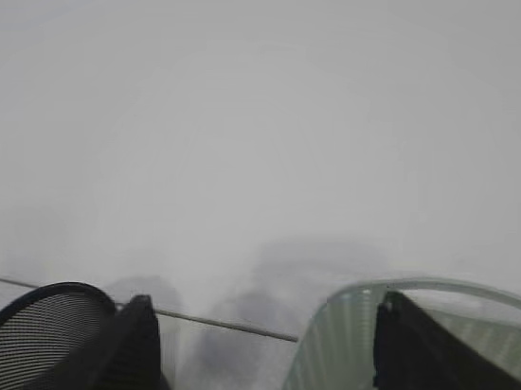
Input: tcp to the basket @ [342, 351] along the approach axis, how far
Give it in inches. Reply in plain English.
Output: Around 4.6in forward.
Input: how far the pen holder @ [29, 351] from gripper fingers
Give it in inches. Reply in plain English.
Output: Something like 8.6in.
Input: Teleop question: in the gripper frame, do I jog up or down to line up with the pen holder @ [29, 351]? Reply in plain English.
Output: Move the gripper down.
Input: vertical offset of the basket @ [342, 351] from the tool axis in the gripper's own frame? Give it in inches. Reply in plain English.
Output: You need 4.7in down.
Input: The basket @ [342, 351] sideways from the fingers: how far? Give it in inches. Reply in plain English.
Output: Best guess: 1.9in right.
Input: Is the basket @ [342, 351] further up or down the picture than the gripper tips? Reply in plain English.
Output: In the picture, the basket @ [342, 351] appears further down.
